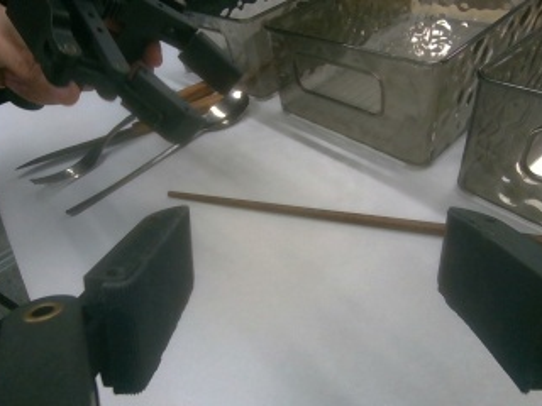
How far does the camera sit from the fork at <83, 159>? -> 33.2 cm.
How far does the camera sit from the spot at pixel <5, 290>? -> 110.6 cm.
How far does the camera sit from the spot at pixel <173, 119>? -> 19.0 cm.
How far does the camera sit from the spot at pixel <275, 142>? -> 30.6 cm.
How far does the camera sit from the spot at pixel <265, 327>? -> 18.9 cm.
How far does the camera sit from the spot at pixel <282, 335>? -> 18.4 cm.
